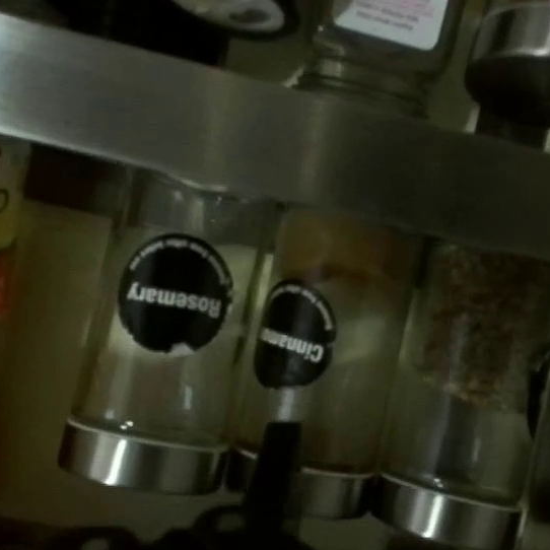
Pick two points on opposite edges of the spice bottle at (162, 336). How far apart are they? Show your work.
Actual size: about 3.9 cm
Edges: (90, 319), (239, 354)
Size in pixels = sqrt((239 - 90)^2 + (354 - 319)^2) = 153 px
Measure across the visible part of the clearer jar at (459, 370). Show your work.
Actual size: about 3.7 cm
Edges: (402, 359), (528, 384)
Size in pixels = sqrt((528 - 402)^2 + (384 - 359)^2) = 128 px
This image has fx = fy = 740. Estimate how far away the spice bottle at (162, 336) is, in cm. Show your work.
Depth = focal length * actual size / size in pixels = 740 * 3.9 / 153 = 18.9 cm
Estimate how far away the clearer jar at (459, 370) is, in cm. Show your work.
Depth = focal length * actual size / size in pixels = 740 * 3.7 / 128 = 21.4 cm
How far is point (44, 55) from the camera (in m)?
0.16
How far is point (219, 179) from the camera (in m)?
0.16
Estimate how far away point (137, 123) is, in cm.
15.9
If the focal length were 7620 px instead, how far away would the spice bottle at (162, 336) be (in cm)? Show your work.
Depth = focal length * actual size / size in pixels = 7620 * 3.9 / 153 = 194.2 cm
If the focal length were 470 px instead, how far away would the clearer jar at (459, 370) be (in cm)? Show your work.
Depth = focal length * actual size / size in pixels = 470 * 3.7 / 128 = 13.6 cm
